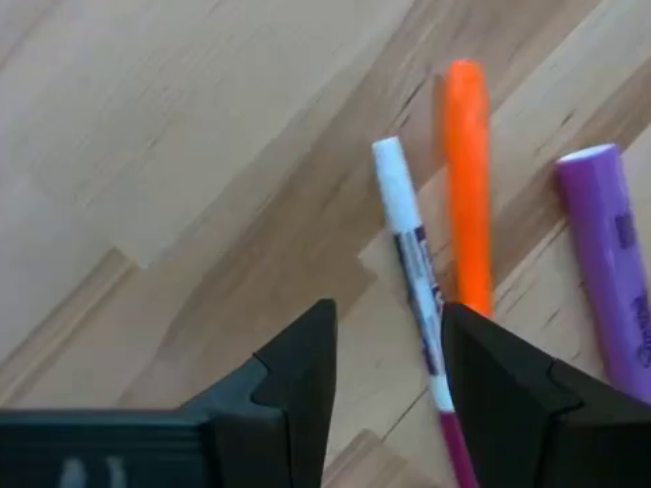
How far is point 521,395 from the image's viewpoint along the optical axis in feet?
0.214

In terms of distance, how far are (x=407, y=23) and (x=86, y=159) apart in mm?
103

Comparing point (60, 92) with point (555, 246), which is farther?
point (555, 246)

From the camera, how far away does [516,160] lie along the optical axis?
0.143m

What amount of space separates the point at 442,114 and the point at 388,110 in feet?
0.059

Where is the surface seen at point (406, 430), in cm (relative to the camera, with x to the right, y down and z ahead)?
(2.8, 6.5, 15.0)

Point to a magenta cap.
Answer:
(457, 448)

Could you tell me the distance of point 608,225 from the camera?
13.3 centimetres

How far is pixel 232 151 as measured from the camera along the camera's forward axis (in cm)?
13.4

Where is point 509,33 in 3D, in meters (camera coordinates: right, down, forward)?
(0.060, -0.068, 0.138)

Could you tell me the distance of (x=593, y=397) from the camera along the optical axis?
0.060 meters

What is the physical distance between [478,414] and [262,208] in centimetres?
8.5

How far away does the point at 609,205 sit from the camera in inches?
5.18

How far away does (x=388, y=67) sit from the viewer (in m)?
0.136

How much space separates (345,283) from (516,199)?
0.065 metres

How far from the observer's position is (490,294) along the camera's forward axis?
144mm
